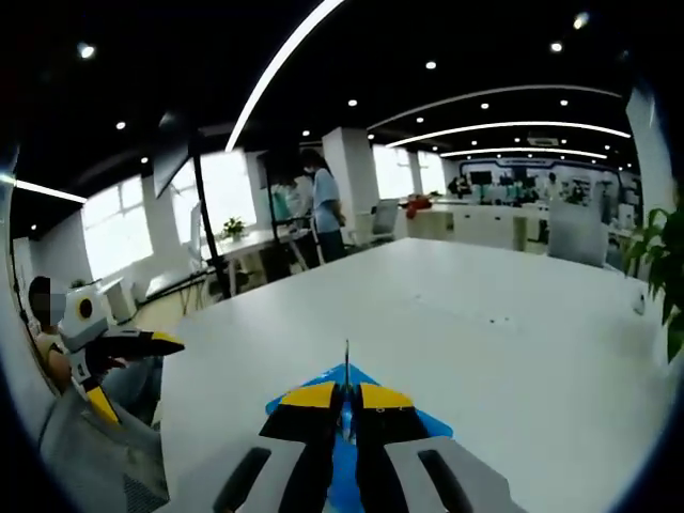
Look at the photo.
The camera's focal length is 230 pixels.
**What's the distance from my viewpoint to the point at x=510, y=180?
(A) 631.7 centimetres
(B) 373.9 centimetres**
(B)

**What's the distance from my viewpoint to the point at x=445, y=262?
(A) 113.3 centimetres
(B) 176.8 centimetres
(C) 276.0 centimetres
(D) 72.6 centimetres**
(D)

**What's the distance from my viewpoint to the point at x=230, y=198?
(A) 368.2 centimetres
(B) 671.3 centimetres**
(A)

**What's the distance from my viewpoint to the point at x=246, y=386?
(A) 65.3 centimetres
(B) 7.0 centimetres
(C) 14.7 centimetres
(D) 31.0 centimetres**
(D)

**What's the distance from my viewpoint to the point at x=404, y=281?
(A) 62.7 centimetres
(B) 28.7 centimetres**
(A)

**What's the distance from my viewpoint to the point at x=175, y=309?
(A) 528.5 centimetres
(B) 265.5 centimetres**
(B)

